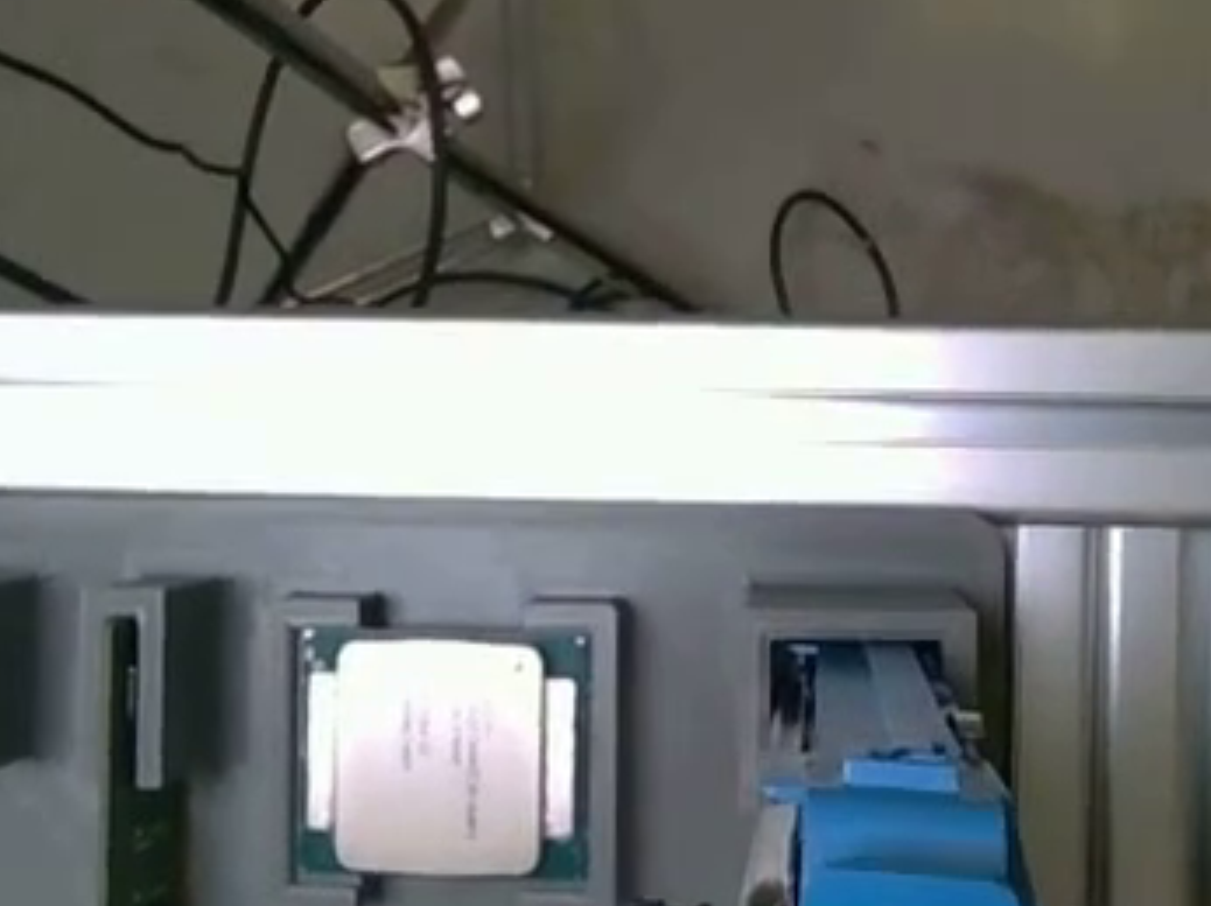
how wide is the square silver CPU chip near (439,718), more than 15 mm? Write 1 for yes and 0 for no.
1
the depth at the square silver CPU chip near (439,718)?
246 mm
